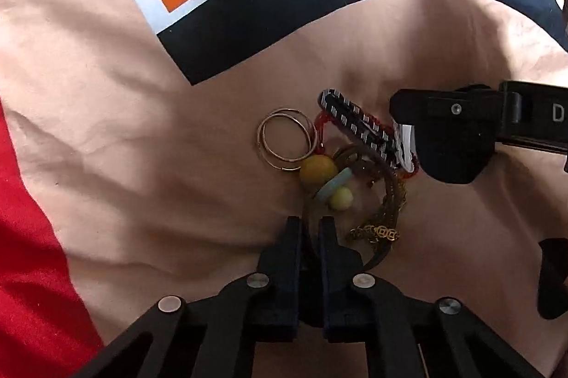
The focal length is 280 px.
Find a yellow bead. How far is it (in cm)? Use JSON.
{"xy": [318, 169], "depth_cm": 12.7}
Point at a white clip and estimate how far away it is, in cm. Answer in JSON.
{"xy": [406, 137], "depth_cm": 14.4}
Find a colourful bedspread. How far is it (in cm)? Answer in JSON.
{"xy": [74, 72], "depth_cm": 9.9}
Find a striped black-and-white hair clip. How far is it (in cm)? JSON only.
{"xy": [353, 118], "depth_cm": 14.6}
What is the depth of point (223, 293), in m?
0.071
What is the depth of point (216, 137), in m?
0.121
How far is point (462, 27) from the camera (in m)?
0.165
